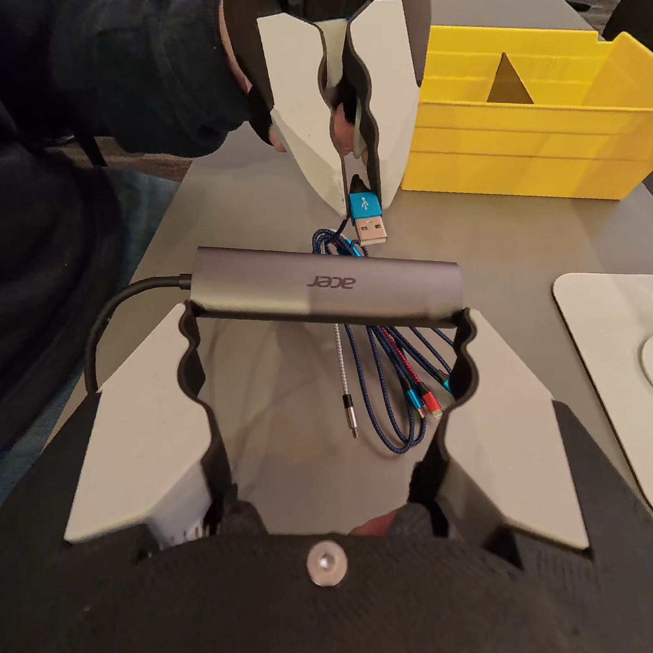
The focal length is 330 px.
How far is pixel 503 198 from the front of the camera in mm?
406

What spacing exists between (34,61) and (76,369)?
256 millimetres

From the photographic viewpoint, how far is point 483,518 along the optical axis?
2.41 inches

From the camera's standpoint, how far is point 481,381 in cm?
9.0

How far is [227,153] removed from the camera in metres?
0.451

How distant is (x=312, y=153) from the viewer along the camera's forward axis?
0.489 feet

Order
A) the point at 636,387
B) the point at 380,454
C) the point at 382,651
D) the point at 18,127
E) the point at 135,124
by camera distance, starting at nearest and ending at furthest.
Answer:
the point at 382,651, the point at 380,454, the point at 636,387, the point at 135,124, the point at 18,127

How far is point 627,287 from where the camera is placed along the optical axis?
1.058 ft

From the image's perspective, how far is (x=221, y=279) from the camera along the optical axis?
131 mm

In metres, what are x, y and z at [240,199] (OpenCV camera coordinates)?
(-0.102, -0.149, 0.396)

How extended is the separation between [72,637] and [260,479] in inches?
7.63

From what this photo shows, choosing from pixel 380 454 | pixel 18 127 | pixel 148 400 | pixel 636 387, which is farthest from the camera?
pixel 18 127

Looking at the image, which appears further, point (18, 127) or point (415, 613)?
point (18, 127)

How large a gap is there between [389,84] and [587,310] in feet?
0.910

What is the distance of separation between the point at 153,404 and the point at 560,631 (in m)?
0.085

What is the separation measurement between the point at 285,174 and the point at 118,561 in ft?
1.441

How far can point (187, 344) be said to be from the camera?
0.335 feet

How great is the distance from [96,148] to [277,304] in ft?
2.811

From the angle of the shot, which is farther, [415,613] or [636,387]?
[636,387]

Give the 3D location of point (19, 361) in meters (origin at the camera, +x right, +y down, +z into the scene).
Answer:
(-0.241, 0.027, 0.259)

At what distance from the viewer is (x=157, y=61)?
246mm

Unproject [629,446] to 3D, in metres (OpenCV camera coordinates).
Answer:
(0.217, 0.086, 0.237)

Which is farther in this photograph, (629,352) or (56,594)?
(629,352)
